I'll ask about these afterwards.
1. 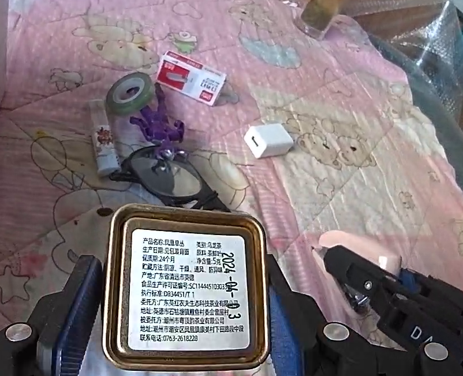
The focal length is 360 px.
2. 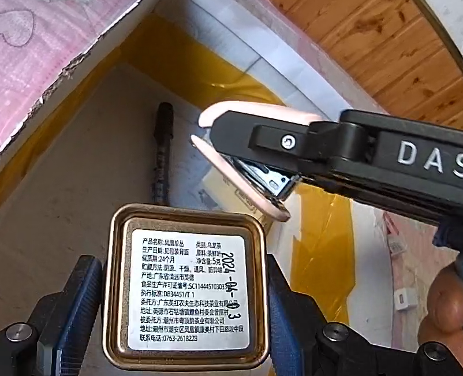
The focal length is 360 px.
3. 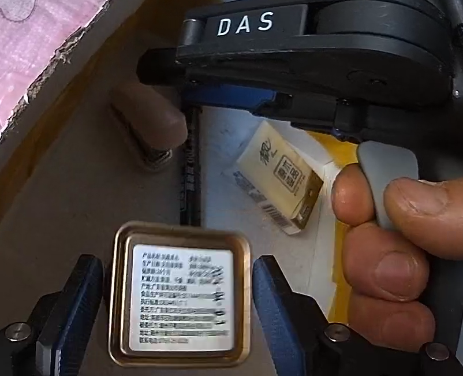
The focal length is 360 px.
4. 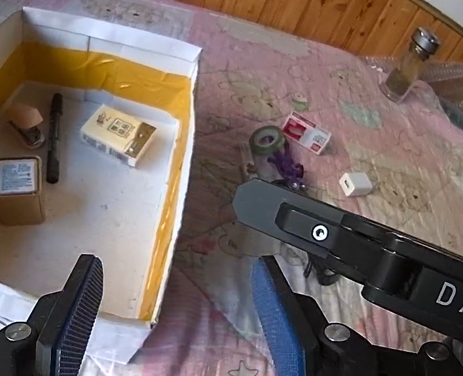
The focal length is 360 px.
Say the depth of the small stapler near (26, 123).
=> 332 mm
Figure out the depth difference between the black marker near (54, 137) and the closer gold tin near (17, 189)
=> 90 mm
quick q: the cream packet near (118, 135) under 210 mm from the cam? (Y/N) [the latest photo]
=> N
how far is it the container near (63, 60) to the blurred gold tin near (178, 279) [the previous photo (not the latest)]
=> 71 mm
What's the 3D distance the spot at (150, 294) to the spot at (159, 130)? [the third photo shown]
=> 129 mm
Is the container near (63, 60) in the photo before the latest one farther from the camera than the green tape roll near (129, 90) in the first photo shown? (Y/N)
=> N
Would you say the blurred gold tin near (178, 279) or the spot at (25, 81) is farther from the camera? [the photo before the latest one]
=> The spot at (25, 81)
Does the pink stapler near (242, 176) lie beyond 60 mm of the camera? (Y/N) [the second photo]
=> Y
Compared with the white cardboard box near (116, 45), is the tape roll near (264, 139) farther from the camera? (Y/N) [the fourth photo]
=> Y
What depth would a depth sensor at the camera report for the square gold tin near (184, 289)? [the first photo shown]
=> 93 mm
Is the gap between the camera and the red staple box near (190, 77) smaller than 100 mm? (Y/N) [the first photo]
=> N
